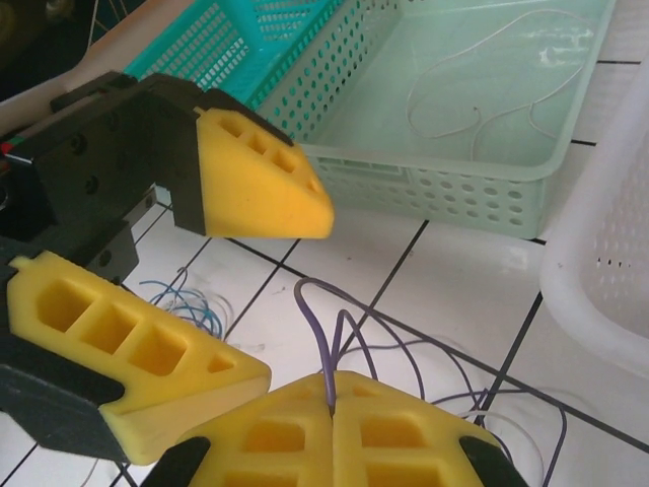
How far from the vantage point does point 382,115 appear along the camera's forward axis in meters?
0.423

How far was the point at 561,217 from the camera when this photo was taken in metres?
0.173

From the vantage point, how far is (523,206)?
25.3 centimetres

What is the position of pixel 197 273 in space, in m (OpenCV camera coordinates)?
(-0.126, 0.025, 0.396)

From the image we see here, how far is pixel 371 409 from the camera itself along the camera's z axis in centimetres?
7.2

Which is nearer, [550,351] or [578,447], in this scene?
[578,447]

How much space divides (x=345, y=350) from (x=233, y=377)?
0.665 feet

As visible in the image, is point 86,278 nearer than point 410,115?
Yes

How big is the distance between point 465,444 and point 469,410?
0.201m

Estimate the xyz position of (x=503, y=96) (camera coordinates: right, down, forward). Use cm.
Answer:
(16.8, -14.1, 37.2)

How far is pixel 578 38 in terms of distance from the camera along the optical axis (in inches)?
14.83

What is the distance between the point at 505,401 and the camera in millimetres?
234

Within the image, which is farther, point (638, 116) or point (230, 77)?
point (230, 77)

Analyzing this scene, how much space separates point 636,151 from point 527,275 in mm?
109

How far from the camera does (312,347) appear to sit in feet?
0.987

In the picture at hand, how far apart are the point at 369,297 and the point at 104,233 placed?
0.665 feet

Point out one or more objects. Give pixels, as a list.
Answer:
- pale wire (478,123)

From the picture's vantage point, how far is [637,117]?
0.188m
